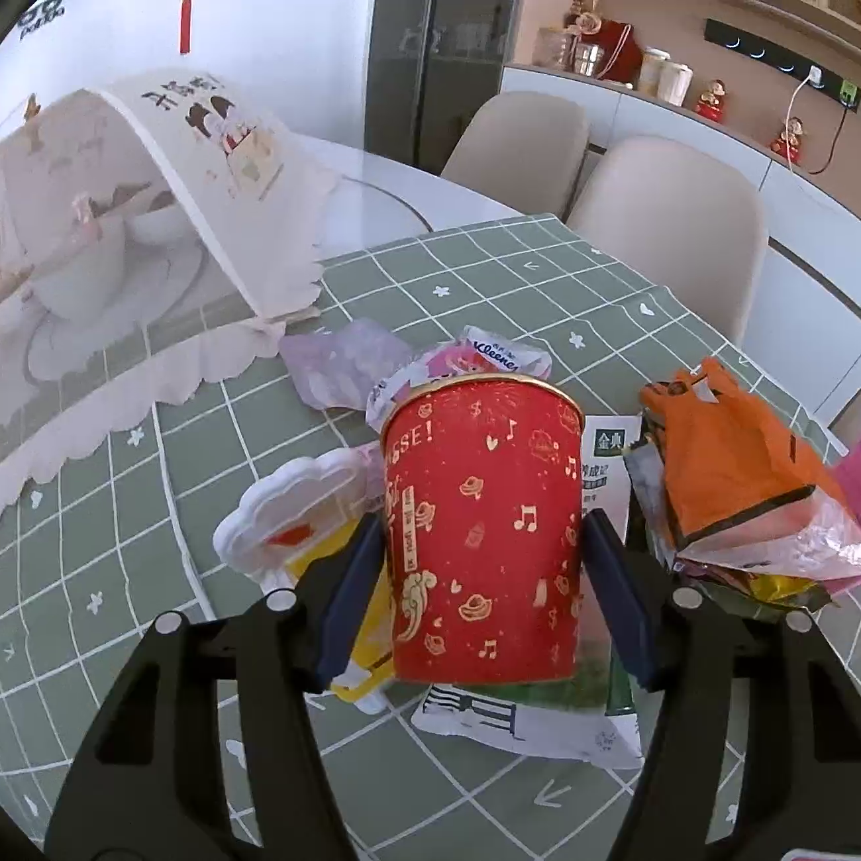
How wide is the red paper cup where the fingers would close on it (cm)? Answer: around 5.4 centimeters
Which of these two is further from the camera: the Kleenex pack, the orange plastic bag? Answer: the Kleenex pack
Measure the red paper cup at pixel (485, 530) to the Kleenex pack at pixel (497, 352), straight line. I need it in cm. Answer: around 15.0 centimeters
